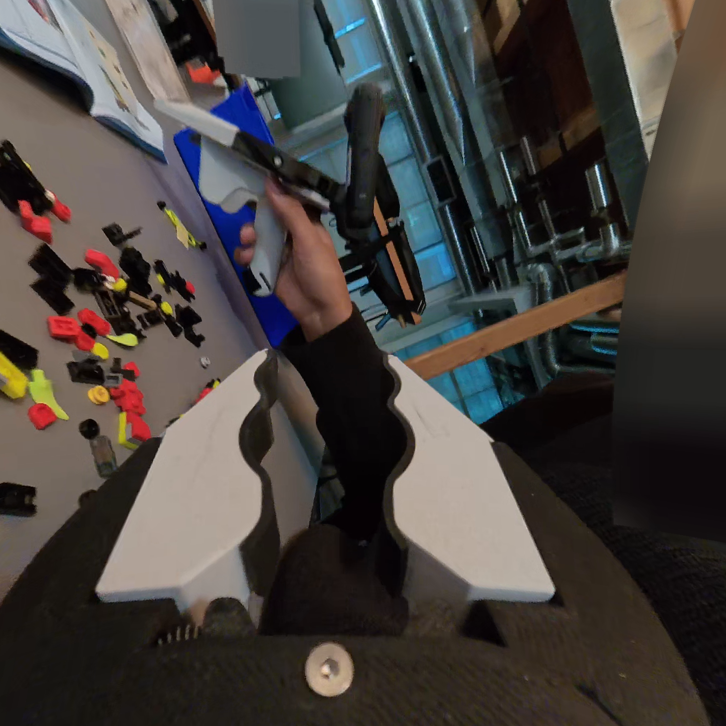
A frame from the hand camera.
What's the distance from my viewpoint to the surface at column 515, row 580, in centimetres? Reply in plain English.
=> The z-distance from the camera to the surface at column 515, row 580 is 6 centimetres.
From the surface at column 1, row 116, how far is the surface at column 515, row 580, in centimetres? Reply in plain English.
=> The distance separating the surface at column 1, row 116 and the surface at column 515, row 580 is roughly 27 centimetres.
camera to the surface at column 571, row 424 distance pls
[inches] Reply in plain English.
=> The camera is separated from the surface at column 571, row 424 by 14 inches.
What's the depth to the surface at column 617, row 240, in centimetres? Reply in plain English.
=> From the viewpoint of this photo, the surface at column 617, row 240 is 289 centimetres away.
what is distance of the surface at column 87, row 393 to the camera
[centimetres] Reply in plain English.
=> The distance from the camera to the surface at column 87, row 393 is 16 centimetres.
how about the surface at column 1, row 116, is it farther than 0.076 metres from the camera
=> yes
